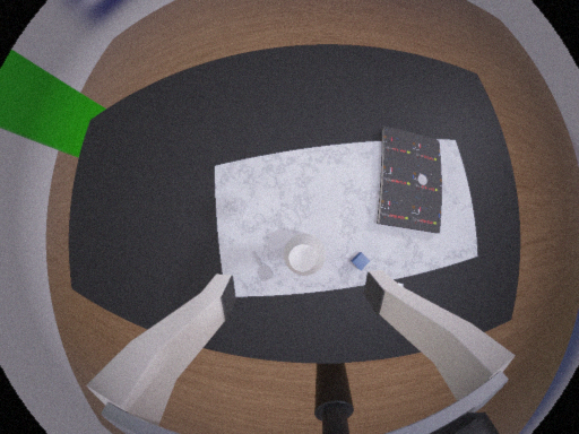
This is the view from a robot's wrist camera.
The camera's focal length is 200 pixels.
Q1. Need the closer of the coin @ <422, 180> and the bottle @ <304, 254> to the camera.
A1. the bottle

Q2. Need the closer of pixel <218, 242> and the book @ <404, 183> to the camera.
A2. the book @ <404, 183>

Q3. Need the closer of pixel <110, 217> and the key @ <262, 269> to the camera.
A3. the key @ <262, 269>

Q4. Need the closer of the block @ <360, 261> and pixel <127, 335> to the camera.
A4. the block @ <360, 261>

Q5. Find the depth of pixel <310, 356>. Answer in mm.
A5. about 336 mm

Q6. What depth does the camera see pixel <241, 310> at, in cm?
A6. about 36.3 cm

